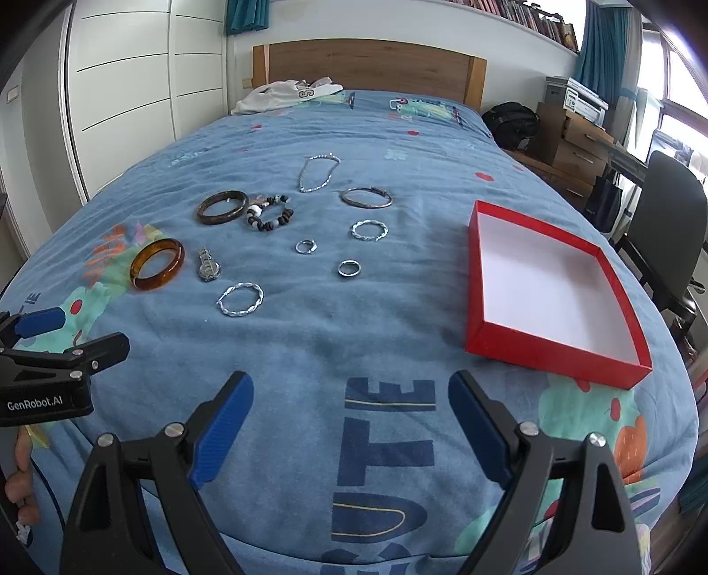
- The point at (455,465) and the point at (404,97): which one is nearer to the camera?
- The point at (455,465)
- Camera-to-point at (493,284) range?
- About 9.7 inches
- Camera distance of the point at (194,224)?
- About 12.0 inches
